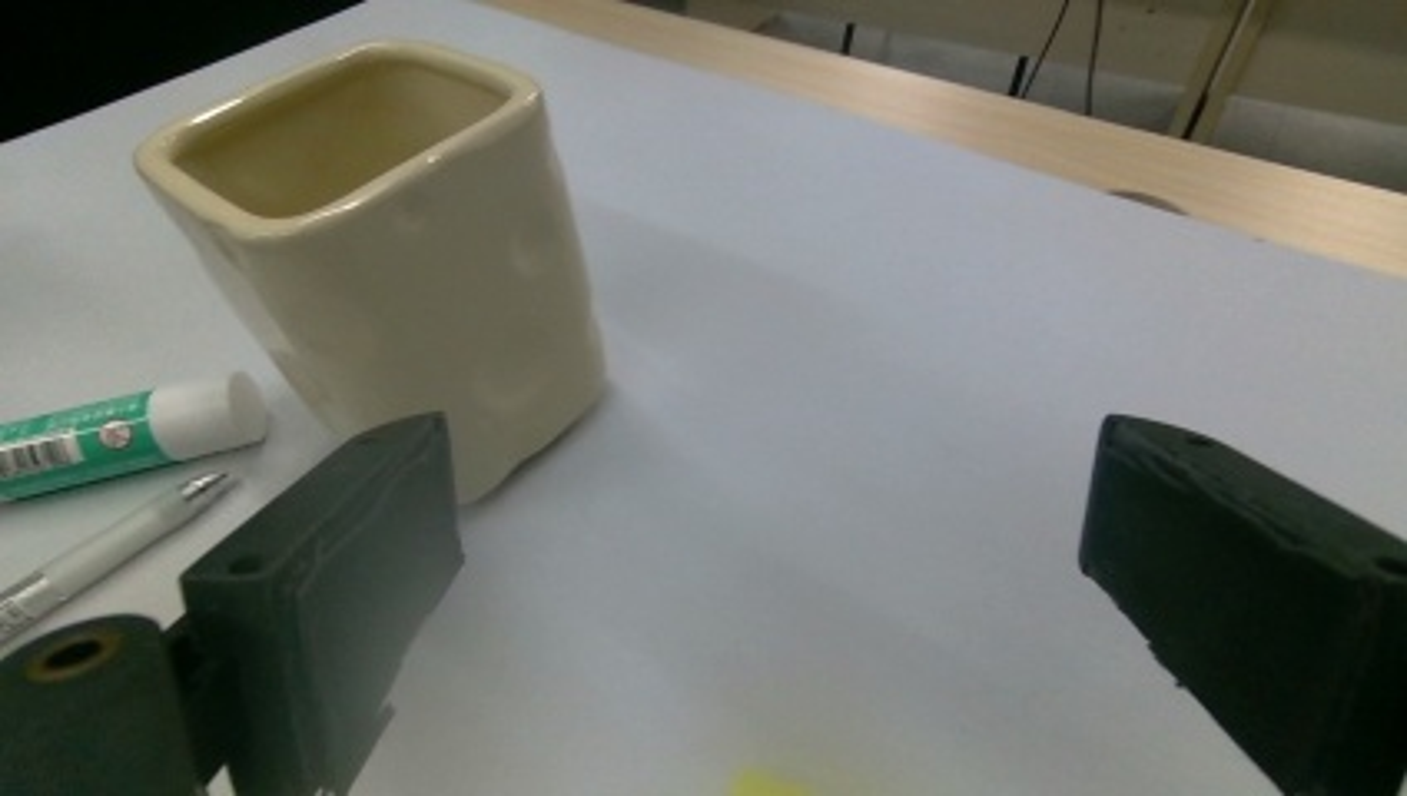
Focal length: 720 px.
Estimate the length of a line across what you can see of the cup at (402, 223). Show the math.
Physical span ≈ 12.3 cm
Edge pixels: (299, 71), (549, 438)
Span in pixels = √((549 - 299)² + (438 - 71)²) = 444 px
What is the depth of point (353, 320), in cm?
15.8
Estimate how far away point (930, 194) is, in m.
0.317
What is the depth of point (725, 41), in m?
0.493
